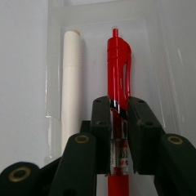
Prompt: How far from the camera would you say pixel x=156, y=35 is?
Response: About 12.7 centimeters.

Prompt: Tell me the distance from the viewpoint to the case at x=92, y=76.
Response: Around 12.4 centimeters.

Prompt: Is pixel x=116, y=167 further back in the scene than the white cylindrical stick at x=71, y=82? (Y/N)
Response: N.

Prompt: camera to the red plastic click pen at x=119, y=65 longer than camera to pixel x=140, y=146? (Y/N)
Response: Y.

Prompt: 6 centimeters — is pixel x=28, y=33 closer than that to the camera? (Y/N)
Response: N.

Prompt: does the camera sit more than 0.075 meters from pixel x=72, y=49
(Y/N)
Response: Y.

